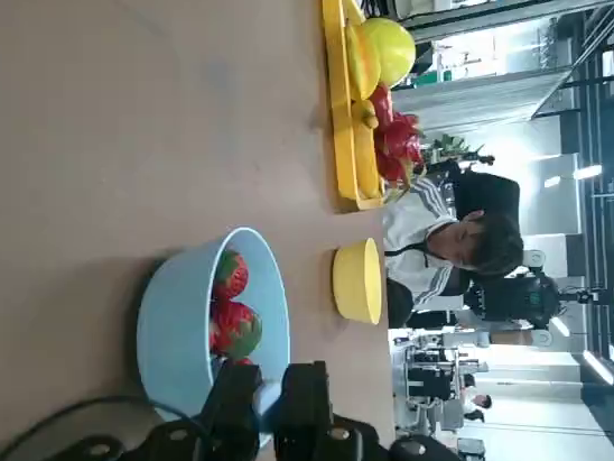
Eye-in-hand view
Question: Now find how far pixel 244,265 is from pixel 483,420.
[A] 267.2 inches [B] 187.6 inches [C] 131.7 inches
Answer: A

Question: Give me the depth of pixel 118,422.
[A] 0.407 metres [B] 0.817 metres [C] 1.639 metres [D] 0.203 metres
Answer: D

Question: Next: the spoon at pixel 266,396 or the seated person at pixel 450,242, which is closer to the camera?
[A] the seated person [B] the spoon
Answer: B

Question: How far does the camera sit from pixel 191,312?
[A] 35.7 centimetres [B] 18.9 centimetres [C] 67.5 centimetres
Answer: B

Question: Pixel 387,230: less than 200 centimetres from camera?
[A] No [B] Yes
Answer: B

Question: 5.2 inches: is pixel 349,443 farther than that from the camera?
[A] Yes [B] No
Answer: B

